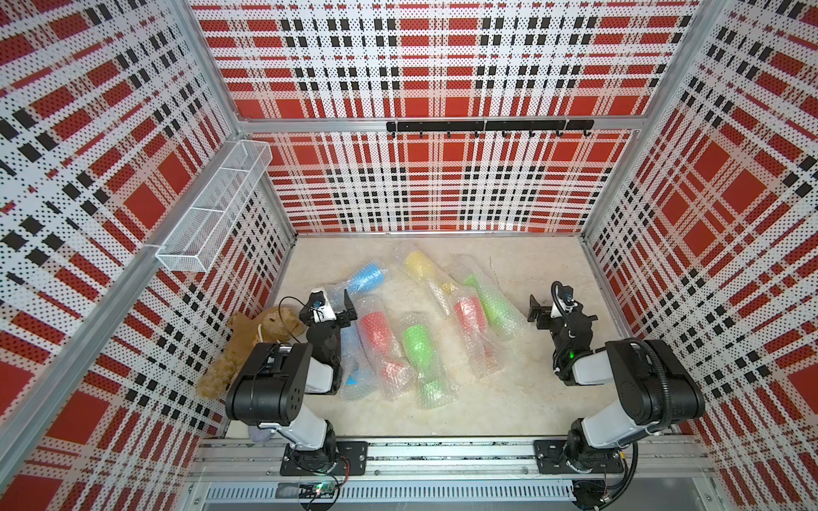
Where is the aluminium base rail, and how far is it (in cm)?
(401, 472), 74.4 cm
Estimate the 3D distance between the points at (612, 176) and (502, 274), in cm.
49.5
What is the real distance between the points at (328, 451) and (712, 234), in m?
0.994
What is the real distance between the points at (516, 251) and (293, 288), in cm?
82.7
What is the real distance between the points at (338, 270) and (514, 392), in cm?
70.3
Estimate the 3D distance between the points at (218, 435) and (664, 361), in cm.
104.0
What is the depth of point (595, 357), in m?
0.621
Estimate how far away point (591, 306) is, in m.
1.022
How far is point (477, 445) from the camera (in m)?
0.778
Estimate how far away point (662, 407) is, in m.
0.450
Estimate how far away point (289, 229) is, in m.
1.222
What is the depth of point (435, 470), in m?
0.742
